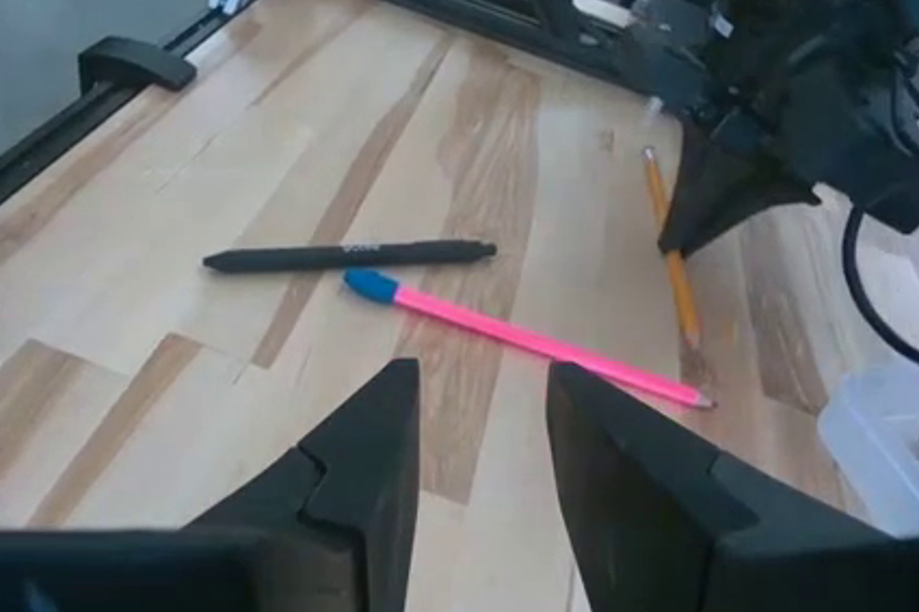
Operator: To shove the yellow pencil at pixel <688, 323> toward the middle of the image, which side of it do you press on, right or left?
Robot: right
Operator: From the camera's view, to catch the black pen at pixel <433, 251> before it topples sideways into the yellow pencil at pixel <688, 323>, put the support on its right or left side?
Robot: right
